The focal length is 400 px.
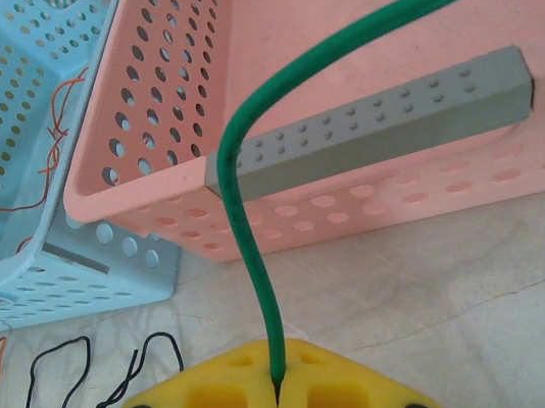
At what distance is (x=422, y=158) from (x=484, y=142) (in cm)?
1.6

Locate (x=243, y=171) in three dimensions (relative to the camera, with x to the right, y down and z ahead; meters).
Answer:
(-0.008, -0.008, 0.106)

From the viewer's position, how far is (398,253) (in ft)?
0.530

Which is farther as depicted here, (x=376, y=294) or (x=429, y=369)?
(x=376, y=294)

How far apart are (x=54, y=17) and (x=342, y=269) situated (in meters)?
0.356

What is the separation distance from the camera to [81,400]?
0.685ft

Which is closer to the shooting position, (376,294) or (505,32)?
(376,294)

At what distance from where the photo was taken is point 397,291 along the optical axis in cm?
15.5

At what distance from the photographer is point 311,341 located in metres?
0.163

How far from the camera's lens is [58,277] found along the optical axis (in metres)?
0.162

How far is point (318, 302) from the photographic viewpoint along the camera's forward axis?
169 millimetres

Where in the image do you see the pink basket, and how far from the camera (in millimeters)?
(286, 26), 262 millimeters

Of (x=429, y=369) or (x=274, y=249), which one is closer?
(x=429, y=369)

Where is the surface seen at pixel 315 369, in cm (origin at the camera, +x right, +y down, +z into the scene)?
(0.8, 3.1, 7.5)

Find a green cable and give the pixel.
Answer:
(239, 216)

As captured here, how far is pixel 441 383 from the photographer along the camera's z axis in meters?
0.134

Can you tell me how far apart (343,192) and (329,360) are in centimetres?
6.9

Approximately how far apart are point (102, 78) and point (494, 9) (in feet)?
0.597

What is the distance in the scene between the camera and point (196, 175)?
0.114m
